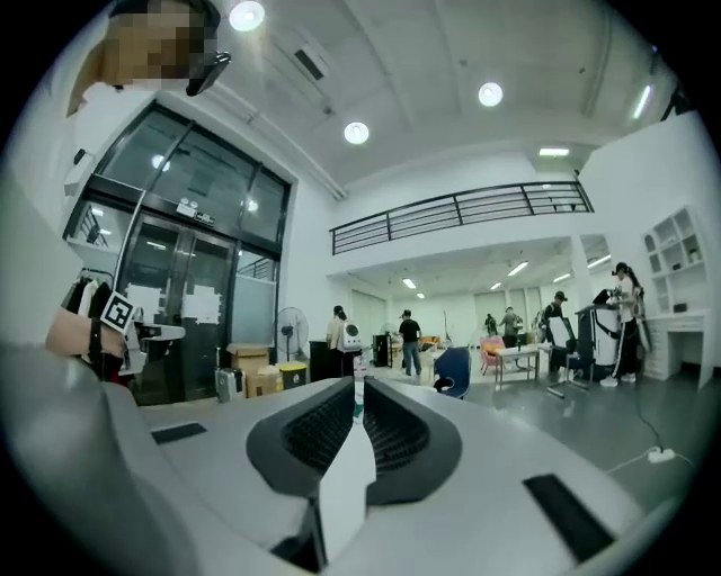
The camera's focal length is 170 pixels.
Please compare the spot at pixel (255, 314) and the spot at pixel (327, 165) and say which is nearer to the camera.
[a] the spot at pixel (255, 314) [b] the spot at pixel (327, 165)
a
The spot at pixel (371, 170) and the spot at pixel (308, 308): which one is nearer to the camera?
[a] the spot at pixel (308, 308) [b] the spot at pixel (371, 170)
a
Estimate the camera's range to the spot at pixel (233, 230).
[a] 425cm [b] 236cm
b
